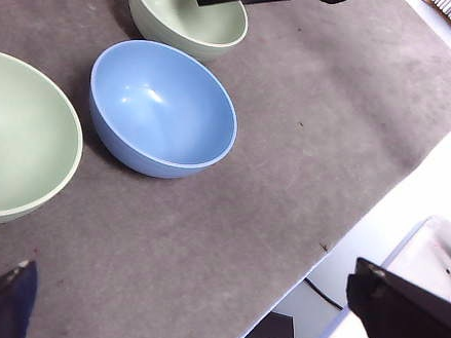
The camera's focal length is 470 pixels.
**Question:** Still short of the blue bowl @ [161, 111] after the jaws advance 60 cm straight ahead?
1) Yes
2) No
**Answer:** 2) No

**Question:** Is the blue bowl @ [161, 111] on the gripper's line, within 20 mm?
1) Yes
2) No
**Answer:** 2) No

